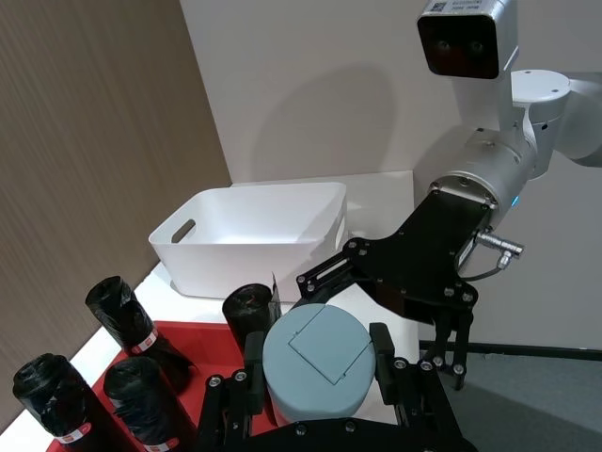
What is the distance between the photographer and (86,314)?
0.578 metres

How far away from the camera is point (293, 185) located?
692 millimetres

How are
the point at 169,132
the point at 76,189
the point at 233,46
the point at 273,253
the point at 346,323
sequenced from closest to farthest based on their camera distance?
the point at 346,323 < the point at 273,253 < the point at 76,189 < the point at 169,132 < the point at 233,46

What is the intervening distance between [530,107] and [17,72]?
60.2cm

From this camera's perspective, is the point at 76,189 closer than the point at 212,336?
No

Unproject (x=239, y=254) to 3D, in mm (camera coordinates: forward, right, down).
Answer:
(537, -92, 48)

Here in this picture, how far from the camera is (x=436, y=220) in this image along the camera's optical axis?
253 mm

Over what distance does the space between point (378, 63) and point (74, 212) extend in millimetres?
687

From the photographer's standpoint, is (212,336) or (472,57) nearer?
(472,57)

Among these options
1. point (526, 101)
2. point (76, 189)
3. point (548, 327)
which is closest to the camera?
point (526, 101)

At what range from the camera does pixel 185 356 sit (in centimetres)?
48.3

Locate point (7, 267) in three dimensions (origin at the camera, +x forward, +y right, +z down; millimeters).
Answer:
(468, -376, 59)

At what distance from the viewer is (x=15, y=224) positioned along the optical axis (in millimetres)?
479

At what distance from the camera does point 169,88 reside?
0.806m

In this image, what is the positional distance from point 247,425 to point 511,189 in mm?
235

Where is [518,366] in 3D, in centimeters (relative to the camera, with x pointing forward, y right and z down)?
(120.4, 70.7, 47.5)

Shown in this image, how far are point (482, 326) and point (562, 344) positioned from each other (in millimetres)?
249

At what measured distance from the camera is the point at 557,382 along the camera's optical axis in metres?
1.138

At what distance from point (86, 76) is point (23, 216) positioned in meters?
0.251

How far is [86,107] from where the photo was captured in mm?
592

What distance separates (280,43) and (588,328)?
1.191 m

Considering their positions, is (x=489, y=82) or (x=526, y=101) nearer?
(x=489, y=82)

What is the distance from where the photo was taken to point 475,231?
0.243 meters
